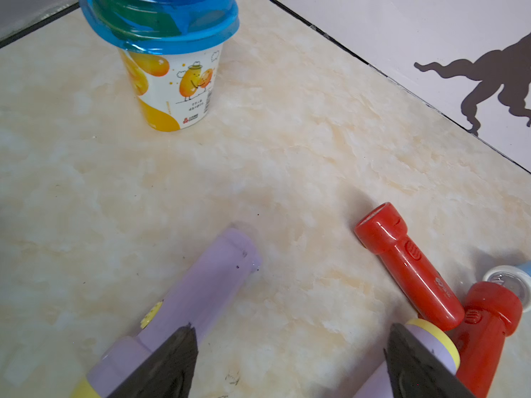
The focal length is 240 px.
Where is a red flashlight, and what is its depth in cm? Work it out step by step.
Position in the image: (381, 229)
Edges: (396, 281), (427, 259)
Size in the image = √((427 - 396)² + (281 - 259)²) = 38 px
Physical size ≈ 3.5 cm
Distance = focal length · physical size / size in the image = 240 · 3.5 / 38 = 22.1 cm
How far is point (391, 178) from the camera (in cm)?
31.7
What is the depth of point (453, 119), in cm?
47.8
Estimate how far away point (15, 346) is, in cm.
14.0
